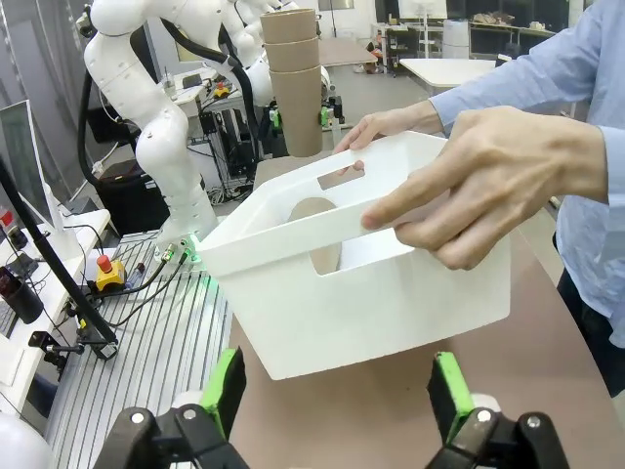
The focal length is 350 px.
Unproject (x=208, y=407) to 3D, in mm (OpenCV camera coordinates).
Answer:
(-35, 54, 108)

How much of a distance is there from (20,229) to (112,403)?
81.0cm

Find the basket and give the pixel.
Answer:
(361,304)

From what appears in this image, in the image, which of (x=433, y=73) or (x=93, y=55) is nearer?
(x=93, y=55)

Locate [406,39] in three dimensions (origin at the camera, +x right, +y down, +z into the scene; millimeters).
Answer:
(1457, -3154, 4469)

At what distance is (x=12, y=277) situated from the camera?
25.88 inches

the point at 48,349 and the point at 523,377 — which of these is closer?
the point at 523,377

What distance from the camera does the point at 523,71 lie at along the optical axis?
412mm

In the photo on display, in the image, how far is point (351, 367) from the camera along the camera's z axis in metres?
0.498

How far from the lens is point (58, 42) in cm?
271.3

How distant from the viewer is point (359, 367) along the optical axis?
49.6 centimetres

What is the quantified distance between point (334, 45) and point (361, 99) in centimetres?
167.0

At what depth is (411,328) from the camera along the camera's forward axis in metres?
0.303

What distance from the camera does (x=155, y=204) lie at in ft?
7.018

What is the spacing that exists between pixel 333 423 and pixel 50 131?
4.095 m

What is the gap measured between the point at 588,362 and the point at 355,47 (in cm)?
240.6

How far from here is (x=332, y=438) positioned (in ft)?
1.375

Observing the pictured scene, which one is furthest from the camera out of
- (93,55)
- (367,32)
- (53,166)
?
(367,32)
